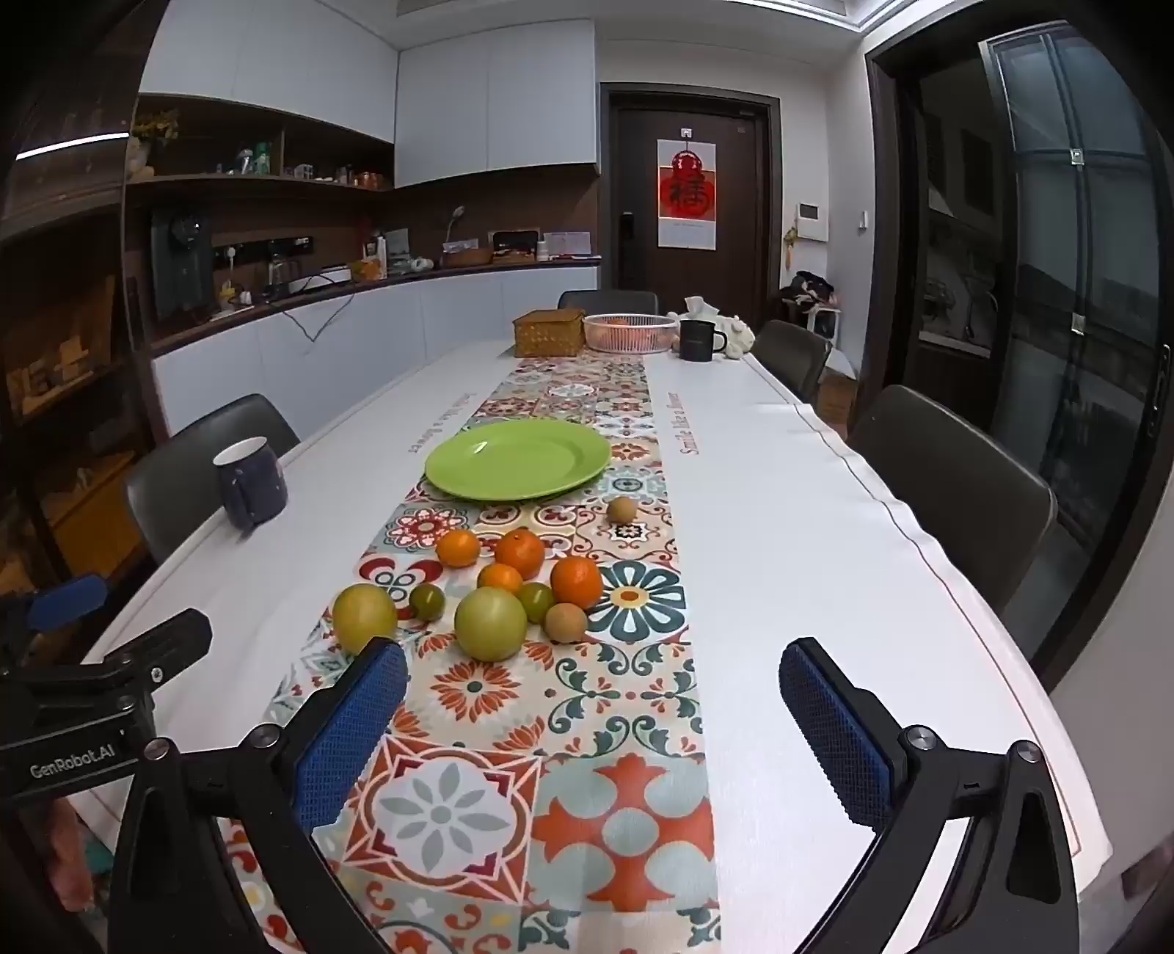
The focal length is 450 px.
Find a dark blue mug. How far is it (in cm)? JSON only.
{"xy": [254, 492], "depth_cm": 41.6}
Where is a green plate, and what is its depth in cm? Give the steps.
Pixel: (527, 459)
Edges: (424, 470), (610, 450)
Size in pixels = sqrt((610 - 424)**2 + (470 - 450)**2) = 187 px
Real size ~ 21.9 cm
Distance from the camera = focal length * real size / size in pixels = 450 * 21.9 / 187 = 52.7 cm
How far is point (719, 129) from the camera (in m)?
1.835
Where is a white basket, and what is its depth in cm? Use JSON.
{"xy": [609, 332], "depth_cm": 109.5}
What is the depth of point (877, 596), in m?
0.329
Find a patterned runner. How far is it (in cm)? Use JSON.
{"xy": [527, 806], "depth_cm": 19.8}
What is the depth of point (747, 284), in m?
2.308
